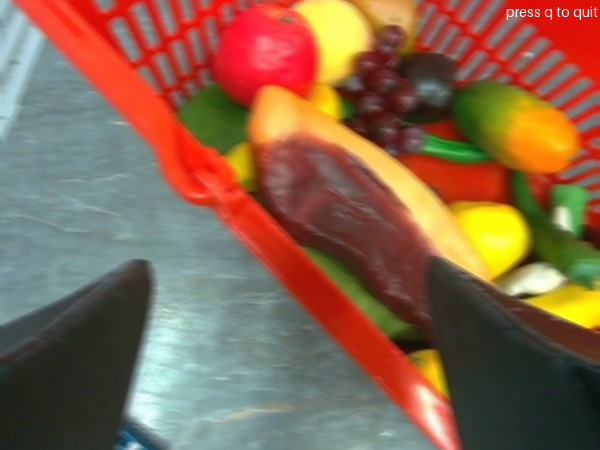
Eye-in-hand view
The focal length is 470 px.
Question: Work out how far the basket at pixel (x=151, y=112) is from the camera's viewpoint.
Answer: The distance from the camera to the basket at pixel (x=151, y=112) is 16.5 cm.

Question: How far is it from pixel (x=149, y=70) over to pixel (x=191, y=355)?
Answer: Pixel (x=191, y=355) lies at a distance from pixel (x=149, y=70) of about 22.0 cm.

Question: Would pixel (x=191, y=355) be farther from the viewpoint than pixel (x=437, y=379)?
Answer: yep

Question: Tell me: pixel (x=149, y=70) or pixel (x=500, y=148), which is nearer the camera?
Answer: Comparing pixel (x=149, y=70) and pixel (x=500, y=148), the smaller distance from the camera belongs to pixel (x=149, y=70).

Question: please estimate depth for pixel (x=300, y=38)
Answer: Looking through the camera, pixel (x=300, y=38) is about 32.3 cm away.

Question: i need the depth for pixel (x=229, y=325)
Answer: Judging by eye, pixel (x=229, y=325) is 38.8 cm from the camera.

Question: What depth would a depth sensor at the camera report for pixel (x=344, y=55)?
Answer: Pixel (x=344, y=55) lies at roughly 37.1 cm from the camera.

